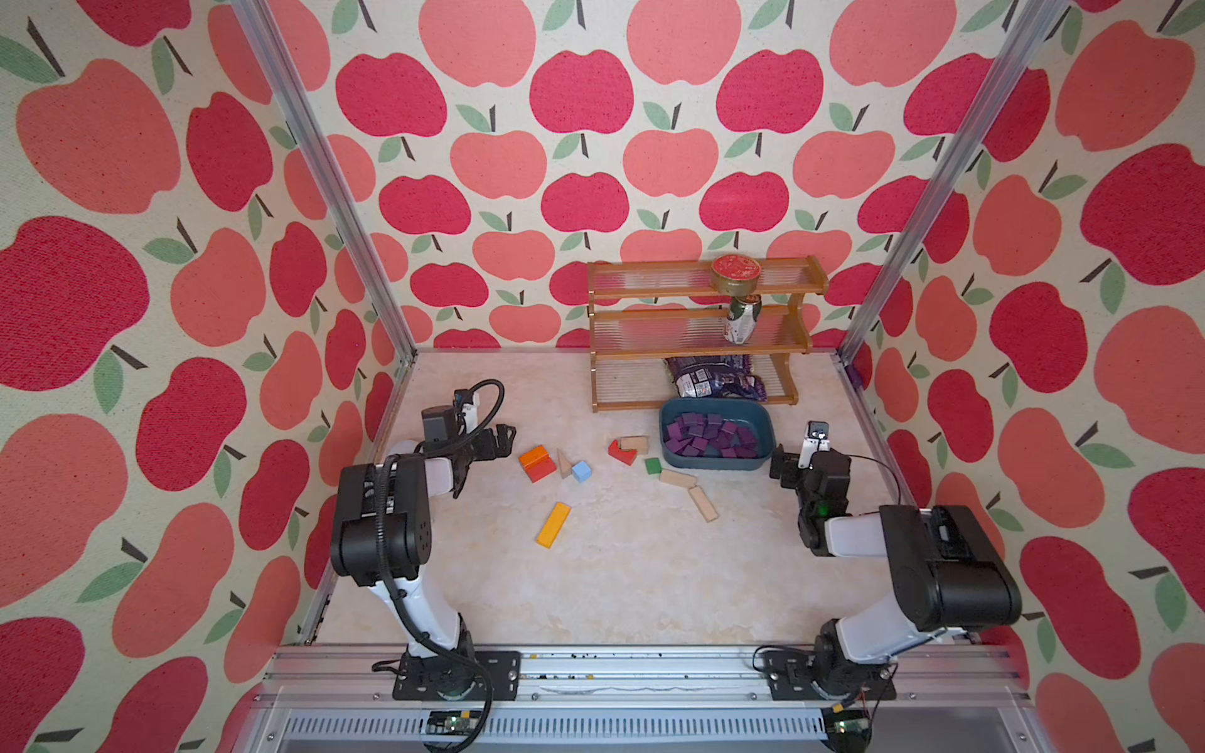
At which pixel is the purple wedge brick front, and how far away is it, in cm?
(674, 433), 104.0 cm
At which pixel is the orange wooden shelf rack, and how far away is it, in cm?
(660, 330), 121.8 cm
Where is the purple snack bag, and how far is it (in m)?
(696, 376), 1.084 m
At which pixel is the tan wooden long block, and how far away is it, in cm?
(703, 503), 94.8 cm
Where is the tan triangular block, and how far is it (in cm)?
(565, 467), 98.5 cm
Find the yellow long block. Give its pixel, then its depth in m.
(551, 527), 0.916 m
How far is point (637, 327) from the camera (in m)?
1.208
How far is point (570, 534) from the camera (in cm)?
91.3
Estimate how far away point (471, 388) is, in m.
0.881
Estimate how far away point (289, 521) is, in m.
0.804
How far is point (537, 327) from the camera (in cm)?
122.1
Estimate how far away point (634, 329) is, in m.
1.221
